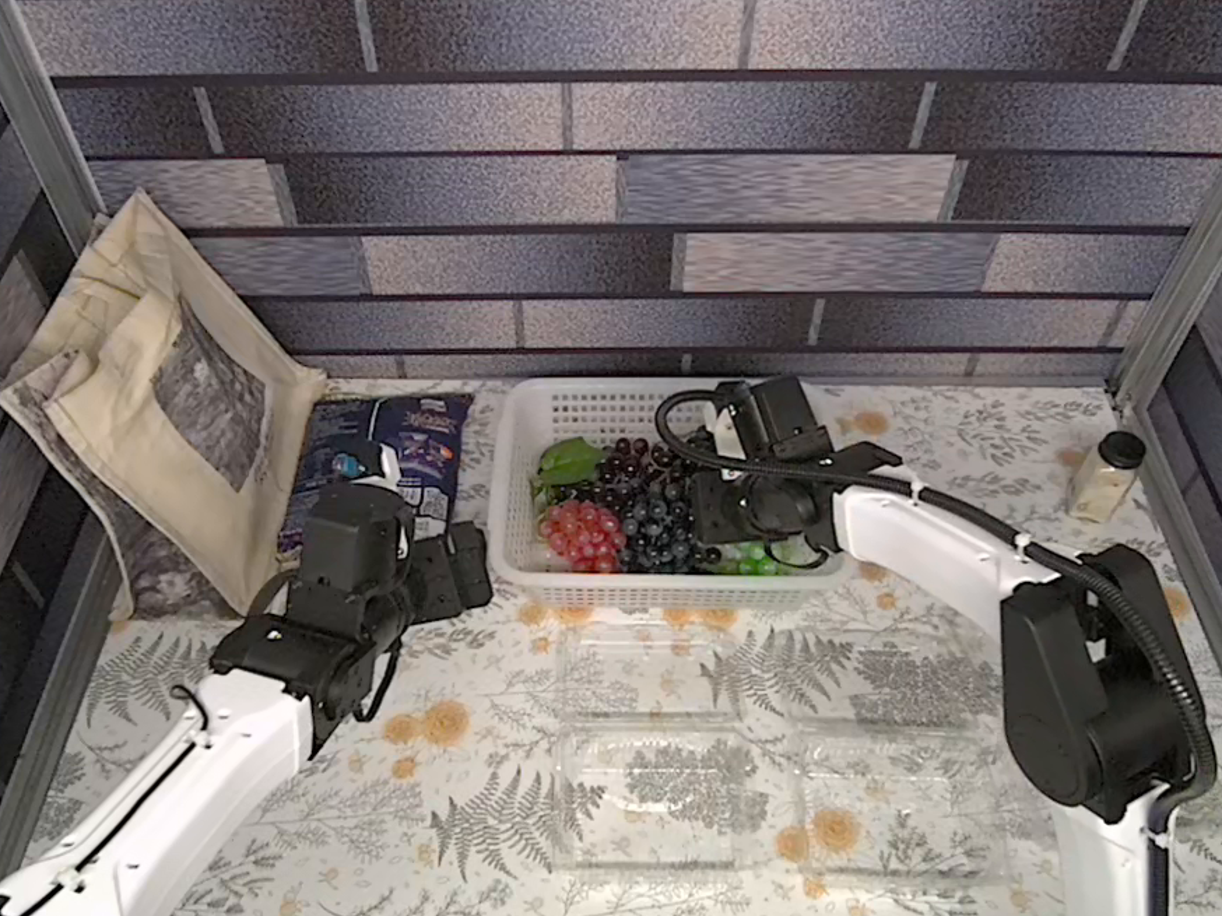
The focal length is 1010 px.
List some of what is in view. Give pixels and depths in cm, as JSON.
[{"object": "small bottle black cap", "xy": [1110, 469], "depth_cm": 104.3}, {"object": "beige canvas tote bag", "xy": [174, 418], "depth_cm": 96.0}]
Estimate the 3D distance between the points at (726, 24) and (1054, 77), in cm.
32.8
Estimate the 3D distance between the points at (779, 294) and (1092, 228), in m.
0.345
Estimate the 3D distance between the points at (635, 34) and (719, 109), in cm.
11.7
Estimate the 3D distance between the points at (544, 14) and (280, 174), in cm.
32.6
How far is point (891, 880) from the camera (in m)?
0.863
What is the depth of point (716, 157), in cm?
105.0
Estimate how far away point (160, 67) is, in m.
0.962
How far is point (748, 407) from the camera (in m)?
0.824
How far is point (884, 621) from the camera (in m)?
1.030
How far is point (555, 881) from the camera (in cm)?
86.1
